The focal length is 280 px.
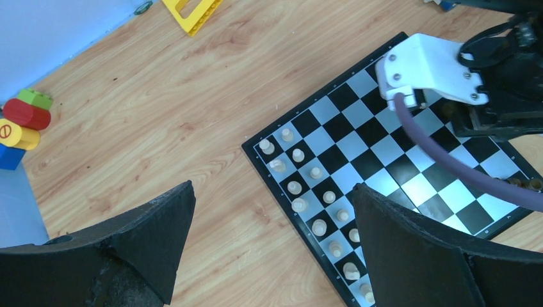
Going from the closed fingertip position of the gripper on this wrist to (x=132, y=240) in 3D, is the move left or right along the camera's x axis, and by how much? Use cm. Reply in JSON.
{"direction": "left", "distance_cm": 4.2}

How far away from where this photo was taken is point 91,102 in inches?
18.78

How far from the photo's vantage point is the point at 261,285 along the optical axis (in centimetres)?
37.8

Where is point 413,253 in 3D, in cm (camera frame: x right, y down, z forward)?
(4.3, 3.0, 8.5)

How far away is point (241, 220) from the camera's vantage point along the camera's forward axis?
39.9 centimetres

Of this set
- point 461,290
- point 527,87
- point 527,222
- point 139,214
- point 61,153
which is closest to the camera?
point 461,290

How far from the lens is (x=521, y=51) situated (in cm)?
19.1

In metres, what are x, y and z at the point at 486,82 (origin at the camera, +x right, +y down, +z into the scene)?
(0.168, -0.059, 0.220)

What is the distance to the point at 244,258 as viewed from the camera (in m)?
0.39

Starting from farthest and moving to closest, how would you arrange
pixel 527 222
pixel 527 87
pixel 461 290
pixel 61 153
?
pixel 61 153 → pixel 527 222 → pixel 527 87 → pixel 461 290

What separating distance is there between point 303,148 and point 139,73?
1.024 feet

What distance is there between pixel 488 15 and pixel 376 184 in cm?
29.6

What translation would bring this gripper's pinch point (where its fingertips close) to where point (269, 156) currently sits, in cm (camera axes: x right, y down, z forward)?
(-0.9, -1.7, 24.2)

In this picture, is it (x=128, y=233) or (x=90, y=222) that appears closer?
(x=128, y=233)

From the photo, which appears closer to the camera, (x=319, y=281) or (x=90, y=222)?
(x=319, y=281)

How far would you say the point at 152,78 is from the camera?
1.525ft

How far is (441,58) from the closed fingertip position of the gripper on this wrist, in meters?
0.18

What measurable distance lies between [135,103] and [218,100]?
0.15 metres

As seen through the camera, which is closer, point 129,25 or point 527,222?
point 527,222

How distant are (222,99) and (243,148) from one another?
0.09 meters

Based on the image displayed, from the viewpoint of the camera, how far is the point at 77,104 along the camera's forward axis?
481 mm

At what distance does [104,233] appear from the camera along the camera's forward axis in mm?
80

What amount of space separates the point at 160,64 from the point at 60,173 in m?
0.25

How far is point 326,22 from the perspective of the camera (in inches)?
16.95

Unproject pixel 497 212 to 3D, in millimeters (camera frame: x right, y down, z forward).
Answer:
(268, 68, 332)

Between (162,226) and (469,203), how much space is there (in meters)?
0.37

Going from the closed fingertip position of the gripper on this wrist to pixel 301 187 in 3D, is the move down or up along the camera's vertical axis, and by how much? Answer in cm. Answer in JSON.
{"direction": "down", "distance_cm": 2.5}
